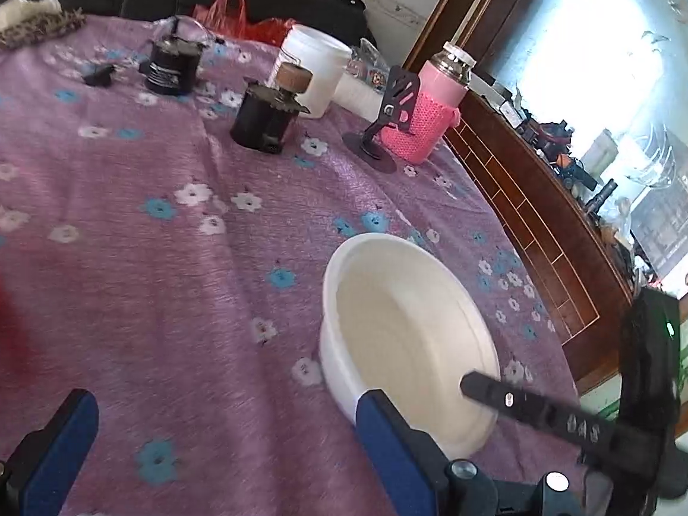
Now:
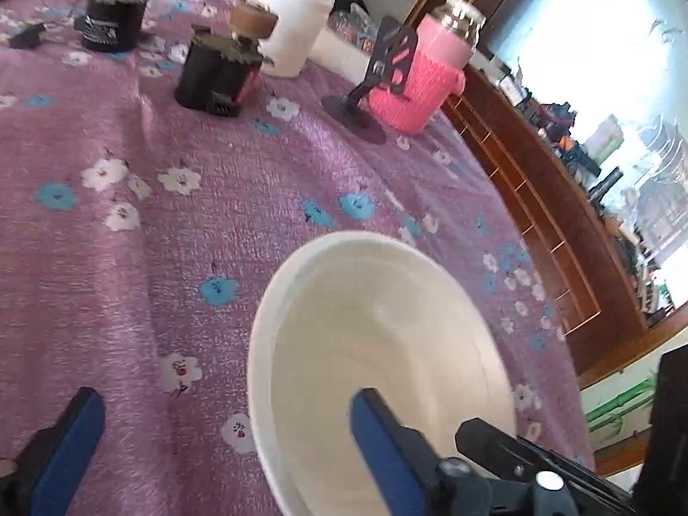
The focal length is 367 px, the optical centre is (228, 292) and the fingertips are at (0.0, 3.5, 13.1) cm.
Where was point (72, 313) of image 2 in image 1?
[183, 289]
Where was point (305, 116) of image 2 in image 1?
[332, 152]
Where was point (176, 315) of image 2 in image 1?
[255, 293]
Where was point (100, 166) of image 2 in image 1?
[189, 189]
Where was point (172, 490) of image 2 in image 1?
[262, 408]
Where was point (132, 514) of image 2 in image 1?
[235, 425]
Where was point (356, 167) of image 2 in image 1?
[372, 192]
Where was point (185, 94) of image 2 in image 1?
[242, 136]
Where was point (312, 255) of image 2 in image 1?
[350, 248]
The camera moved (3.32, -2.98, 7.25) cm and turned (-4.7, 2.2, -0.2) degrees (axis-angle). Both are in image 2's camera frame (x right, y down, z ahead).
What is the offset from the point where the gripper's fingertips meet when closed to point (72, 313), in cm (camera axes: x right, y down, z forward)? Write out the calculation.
Same point in image 1: (183, 289)
Lens distortion: too large to triangulate
Depth by eye: about 15.2 cm
Right of the camera: about -6.9 cm
Down from the camera: about 0.9 cm
From the fingertips = (right, down, depth) - fingertips = (-6.9, 0.9, 15.2) - (0.0, 3.5, 13.1) = (-6.9, -2.6, 2.1) cm
Would the fingertips close on that exact spot? no
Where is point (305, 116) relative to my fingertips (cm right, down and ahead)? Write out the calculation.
Same point in image 1: (332, 152)
Lens distortion: too large to triangulate
Depth by eye: about 27.8 cm
Right of the camera: about 6.5 cm
Down from the camera: about -14.8 cm
From the fingertips = (right, down, depth) - fingertips = (6.5, -14.8, 27.8) - (0.0, 3.5, 13.1) = (6.5, -18.3, 14.7) cm
Would the fingertips close on that exact spot? no
